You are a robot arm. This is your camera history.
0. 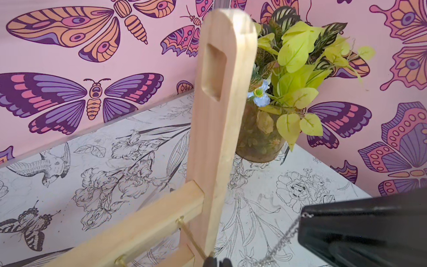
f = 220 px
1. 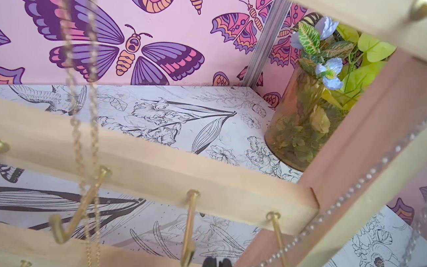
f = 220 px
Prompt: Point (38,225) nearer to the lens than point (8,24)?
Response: Yes

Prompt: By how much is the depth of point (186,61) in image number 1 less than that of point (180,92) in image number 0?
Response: 16.4 cm

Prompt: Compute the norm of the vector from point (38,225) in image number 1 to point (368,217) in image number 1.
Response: Approximately 28.8 cm

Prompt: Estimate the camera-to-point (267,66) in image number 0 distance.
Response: Approximately 43.5 cm

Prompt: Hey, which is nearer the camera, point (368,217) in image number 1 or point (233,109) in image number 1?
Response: Point (368,217) in image number 1

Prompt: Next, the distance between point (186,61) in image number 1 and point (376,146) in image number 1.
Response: Approximately 55.0 cm

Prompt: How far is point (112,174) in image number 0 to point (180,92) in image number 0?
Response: Approximately 36.5 cm

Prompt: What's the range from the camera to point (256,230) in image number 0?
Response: Approximately 42.1 cm

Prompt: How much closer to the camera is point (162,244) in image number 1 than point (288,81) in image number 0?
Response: 18.6 cm

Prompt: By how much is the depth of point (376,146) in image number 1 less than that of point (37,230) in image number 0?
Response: 28.7 cm

